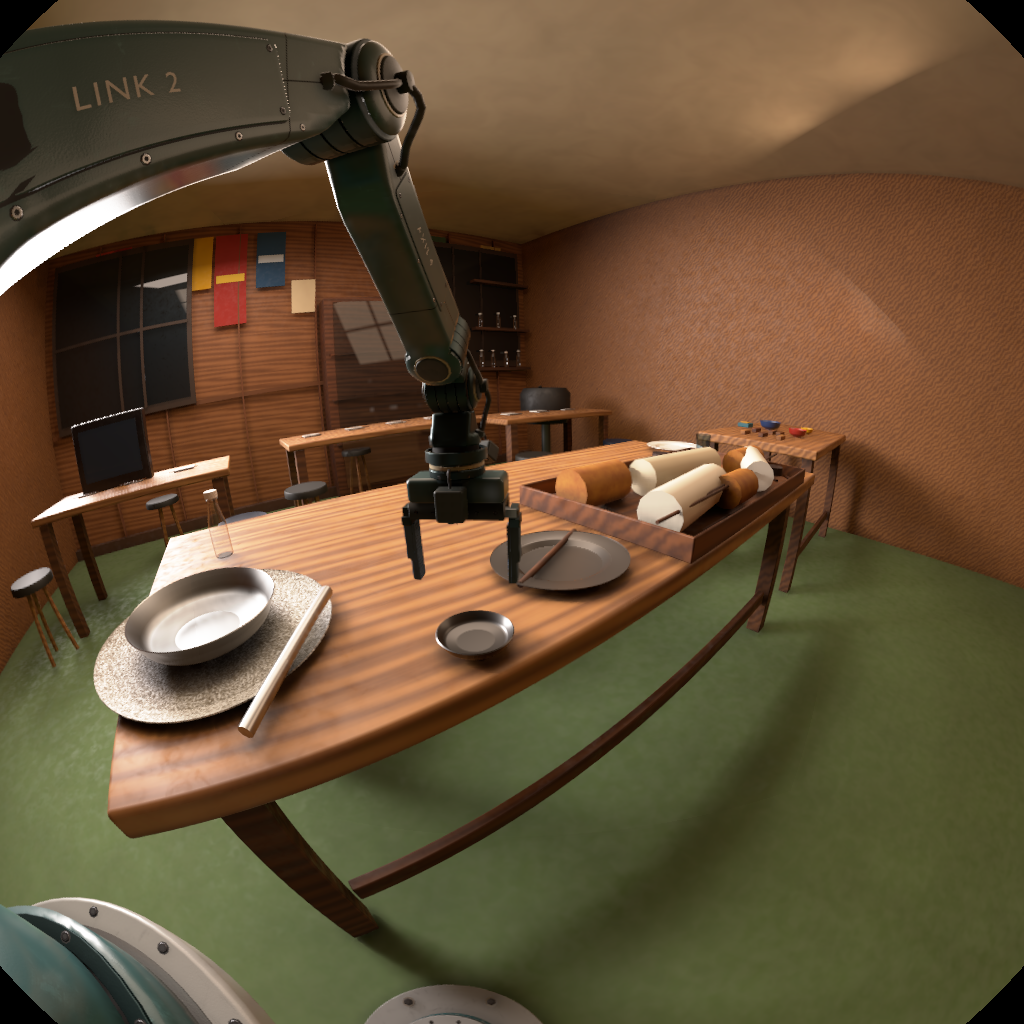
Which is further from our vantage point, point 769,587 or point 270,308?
point 270,308

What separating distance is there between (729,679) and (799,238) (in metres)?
3.372

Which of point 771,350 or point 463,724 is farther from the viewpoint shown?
point 771,350

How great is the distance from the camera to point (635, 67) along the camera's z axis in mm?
1246

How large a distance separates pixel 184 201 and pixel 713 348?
4864 millimetres

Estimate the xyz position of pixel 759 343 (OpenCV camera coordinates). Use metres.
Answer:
(2.113, -1.438, 2.881)

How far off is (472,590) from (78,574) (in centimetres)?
404.9

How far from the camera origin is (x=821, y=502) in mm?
2763

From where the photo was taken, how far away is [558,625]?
0.568 metres

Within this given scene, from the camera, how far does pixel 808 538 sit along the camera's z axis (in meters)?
2.074

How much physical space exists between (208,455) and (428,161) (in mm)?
3307

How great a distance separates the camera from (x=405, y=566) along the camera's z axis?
2.518ft

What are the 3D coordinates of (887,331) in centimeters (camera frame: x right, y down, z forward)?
(280.9, -135.0, 195.8)

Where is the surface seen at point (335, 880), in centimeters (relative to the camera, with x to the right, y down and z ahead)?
(-33.3, 69.5, 50.5)

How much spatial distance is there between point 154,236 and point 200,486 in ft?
8.542

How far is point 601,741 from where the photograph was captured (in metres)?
0.924

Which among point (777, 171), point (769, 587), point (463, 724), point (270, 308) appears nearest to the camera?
point (463, 724)

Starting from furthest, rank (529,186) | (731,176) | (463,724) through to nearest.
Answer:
(529,186) > (731,176) > (463,724)

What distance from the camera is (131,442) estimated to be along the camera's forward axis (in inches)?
67.10

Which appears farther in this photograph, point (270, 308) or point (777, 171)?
point (270, 308)

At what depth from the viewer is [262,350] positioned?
331.5 centimetres

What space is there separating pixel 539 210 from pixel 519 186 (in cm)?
67.0

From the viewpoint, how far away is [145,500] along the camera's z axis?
2874mm
